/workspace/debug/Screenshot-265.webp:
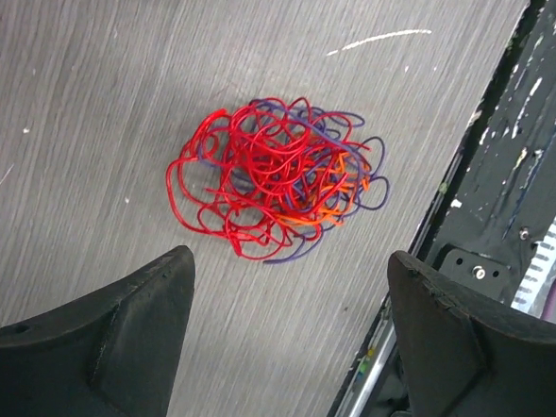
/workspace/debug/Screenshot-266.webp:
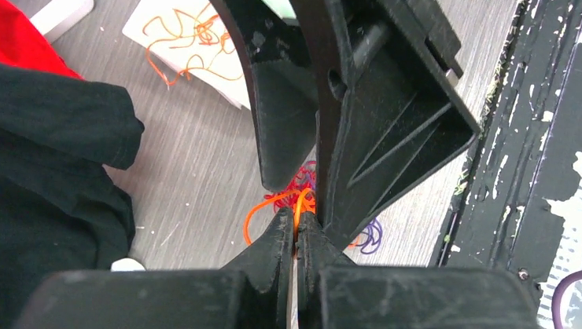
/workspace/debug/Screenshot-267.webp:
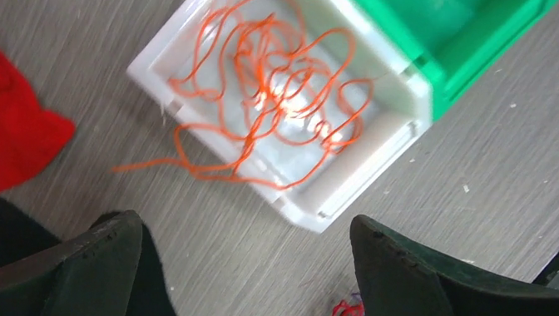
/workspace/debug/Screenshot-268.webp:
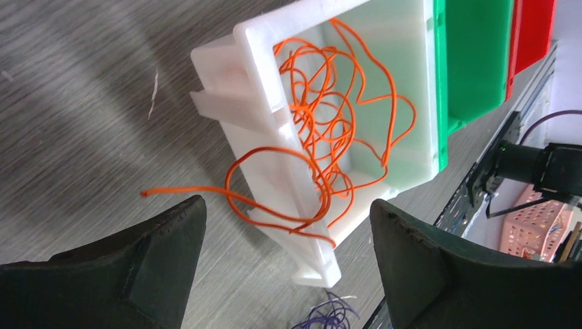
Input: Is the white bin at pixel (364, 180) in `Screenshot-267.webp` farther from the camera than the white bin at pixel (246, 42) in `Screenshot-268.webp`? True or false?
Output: True.
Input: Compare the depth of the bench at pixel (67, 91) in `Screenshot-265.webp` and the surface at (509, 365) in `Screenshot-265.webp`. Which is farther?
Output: The bench at pixel (67, 91) in `Screenshot-265.webp`.
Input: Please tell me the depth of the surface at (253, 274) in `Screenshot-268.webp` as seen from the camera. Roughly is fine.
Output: 24 centimeters.
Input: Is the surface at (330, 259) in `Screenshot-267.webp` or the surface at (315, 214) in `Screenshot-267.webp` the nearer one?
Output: The surface at (315, 214) in `Screenshot-267.webp`.
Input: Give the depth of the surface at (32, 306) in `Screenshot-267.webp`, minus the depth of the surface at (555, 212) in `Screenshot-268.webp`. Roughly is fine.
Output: -58 centimeters.
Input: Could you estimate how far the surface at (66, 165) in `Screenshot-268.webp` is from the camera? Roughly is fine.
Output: 14 centimeters.
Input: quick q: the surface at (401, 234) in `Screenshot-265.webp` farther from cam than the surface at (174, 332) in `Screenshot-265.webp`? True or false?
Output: True.
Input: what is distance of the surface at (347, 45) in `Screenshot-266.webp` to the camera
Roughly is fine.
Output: 9 centimeters.
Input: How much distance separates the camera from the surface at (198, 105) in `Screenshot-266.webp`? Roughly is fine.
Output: 43 centimeters.
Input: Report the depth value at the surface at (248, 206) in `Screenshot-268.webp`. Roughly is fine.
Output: 21 centimeters.
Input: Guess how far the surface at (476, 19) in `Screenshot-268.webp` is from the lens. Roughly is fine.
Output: 24 centimeters.
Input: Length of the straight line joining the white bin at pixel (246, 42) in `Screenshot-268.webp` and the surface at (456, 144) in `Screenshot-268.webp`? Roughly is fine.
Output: 41 centimeters.
